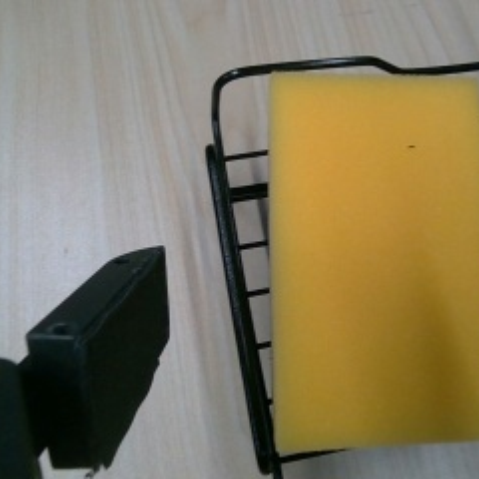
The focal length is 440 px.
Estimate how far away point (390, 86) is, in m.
0.146
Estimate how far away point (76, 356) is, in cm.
6.1
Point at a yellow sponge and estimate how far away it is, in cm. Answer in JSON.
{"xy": [390, 242], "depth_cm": 12.9}
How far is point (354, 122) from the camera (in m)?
0.141
